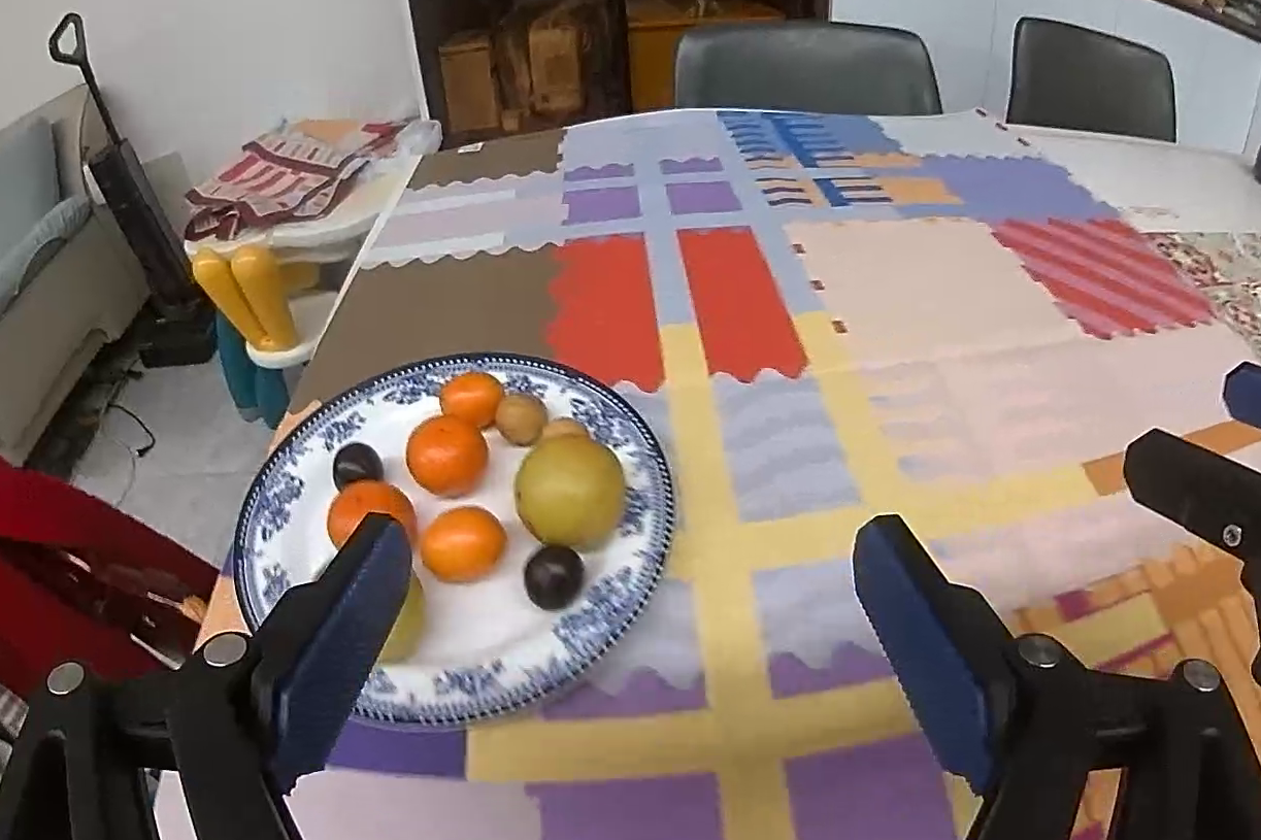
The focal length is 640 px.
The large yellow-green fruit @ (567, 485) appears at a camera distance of 253 mm.
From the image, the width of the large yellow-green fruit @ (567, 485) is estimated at 45 mm.
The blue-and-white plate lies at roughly 227 mm from the camera.
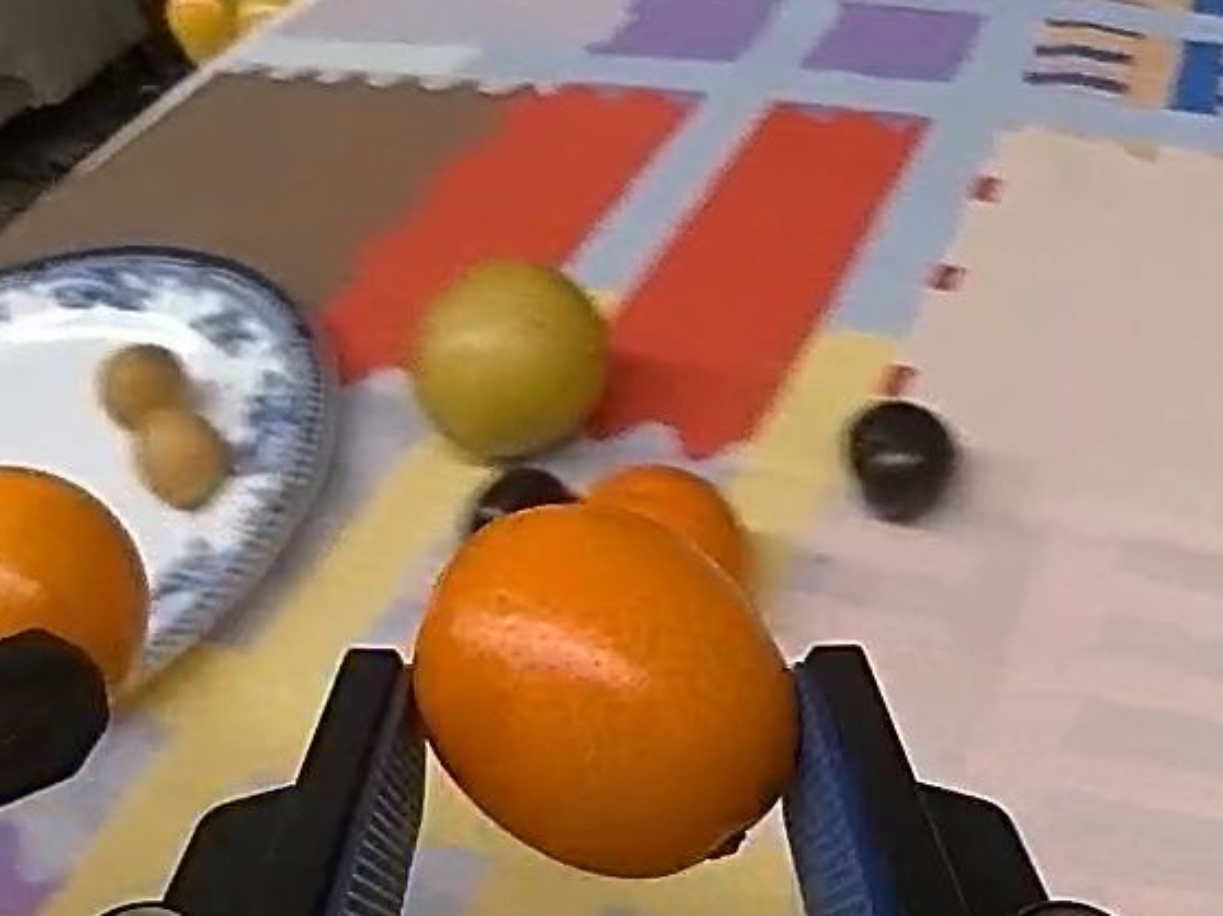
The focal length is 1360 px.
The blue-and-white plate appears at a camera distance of 415 mm.
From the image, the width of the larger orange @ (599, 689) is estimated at 34 mm.
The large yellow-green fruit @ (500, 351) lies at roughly 325 mm from the camera.
